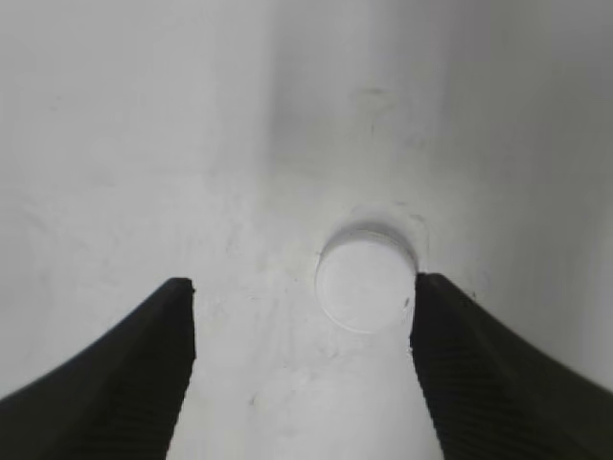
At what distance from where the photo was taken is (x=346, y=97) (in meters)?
0.173

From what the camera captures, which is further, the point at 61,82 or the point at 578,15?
the point at 61,82

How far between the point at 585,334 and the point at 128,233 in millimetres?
188

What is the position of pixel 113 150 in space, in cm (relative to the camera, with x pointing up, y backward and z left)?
(2.5, -19.4, 8.0)

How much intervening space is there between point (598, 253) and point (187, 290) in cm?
14.7

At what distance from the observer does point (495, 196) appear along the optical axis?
0.173m

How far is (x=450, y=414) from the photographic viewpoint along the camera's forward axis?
97mm

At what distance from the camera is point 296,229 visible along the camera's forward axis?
0.190m

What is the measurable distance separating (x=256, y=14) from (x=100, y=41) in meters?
0.063

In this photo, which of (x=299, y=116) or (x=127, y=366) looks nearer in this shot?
(x=127, y=366)

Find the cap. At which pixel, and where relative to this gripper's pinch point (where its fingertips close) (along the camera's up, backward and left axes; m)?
[366,282], offset (-0.003, -0.068, -0.024)

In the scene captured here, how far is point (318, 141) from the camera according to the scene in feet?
0.586

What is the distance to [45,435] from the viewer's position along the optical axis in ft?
0.197

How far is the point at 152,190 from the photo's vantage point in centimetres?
19.6

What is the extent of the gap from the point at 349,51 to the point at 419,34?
0.080 ft

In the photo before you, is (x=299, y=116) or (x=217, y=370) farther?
(x=217, y=370)

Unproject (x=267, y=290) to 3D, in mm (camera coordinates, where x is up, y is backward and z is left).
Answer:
(-33, -199, 17)

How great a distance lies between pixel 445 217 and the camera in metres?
0.178
